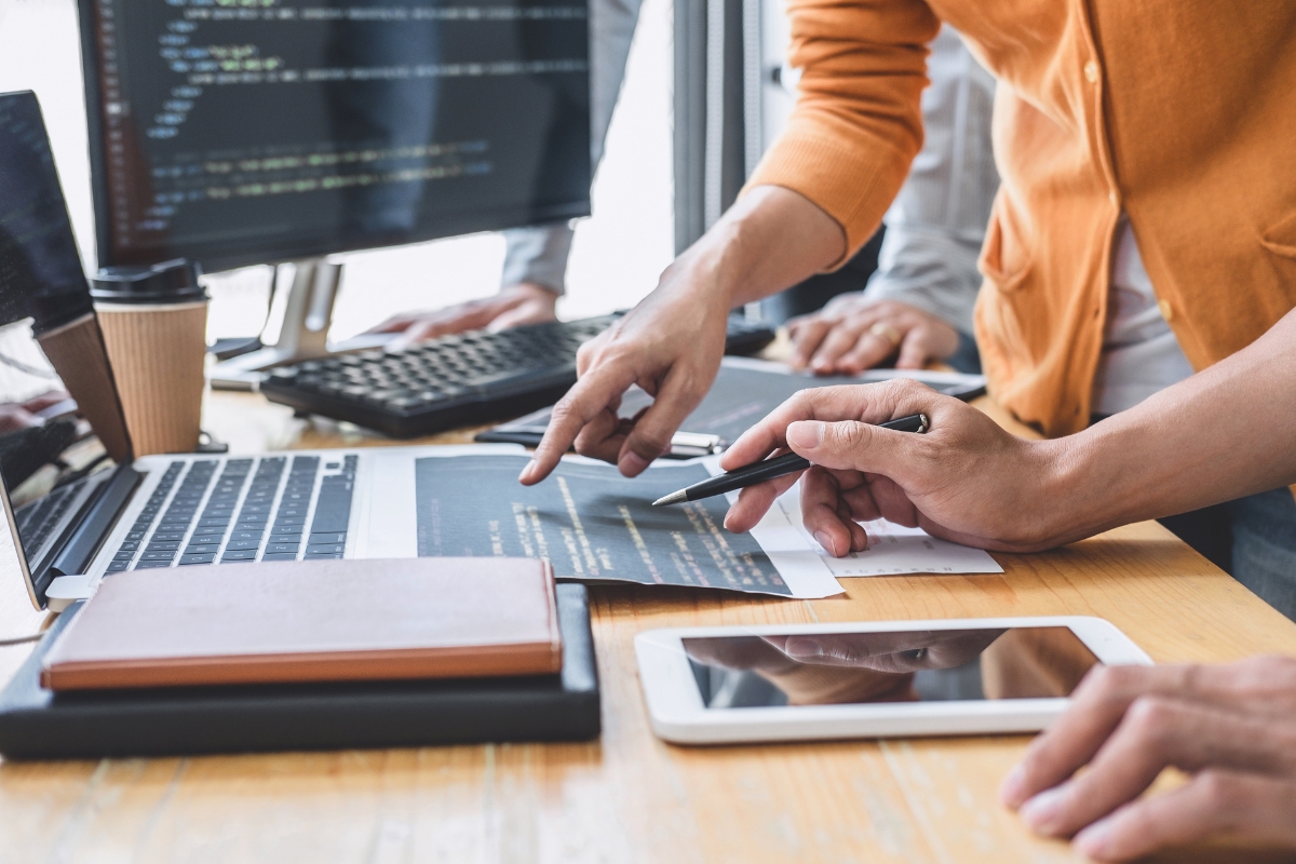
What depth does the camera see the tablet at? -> 683 millimetres.
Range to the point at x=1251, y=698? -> 627 millimetres.
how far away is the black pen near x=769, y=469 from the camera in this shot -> 833 millimetres.
